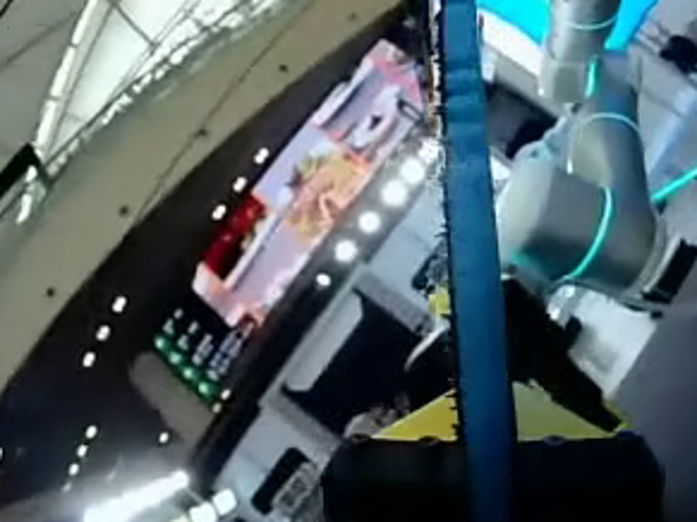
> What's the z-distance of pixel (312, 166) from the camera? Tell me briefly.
Measured from the camera, pixel (312, 166) is 653.4 cm away.
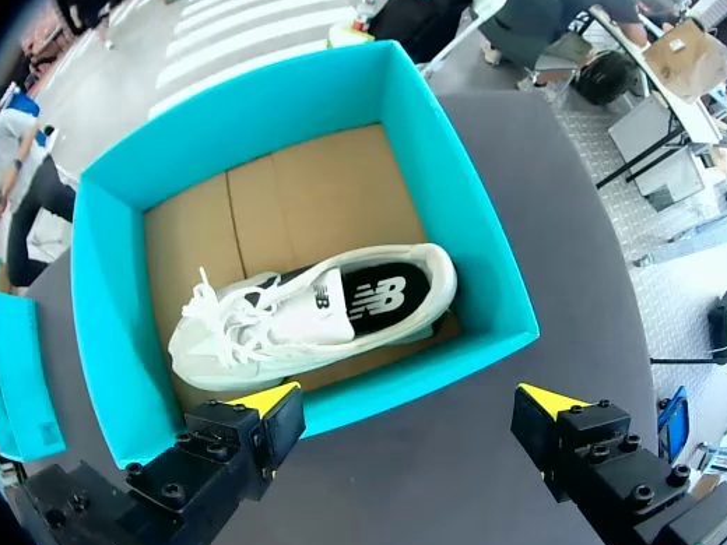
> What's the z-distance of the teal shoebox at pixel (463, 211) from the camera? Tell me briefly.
Measured from the camera, the teal shoebox at pixel (463, 211) is 22.2 cm away.
